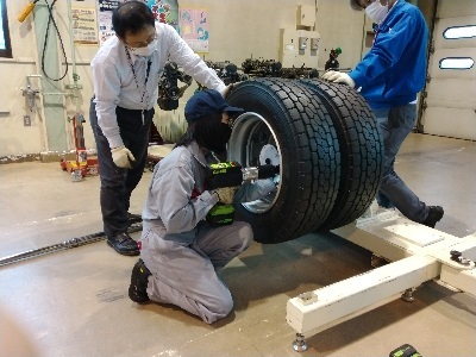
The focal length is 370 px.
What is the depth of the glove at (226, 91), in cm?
236.0
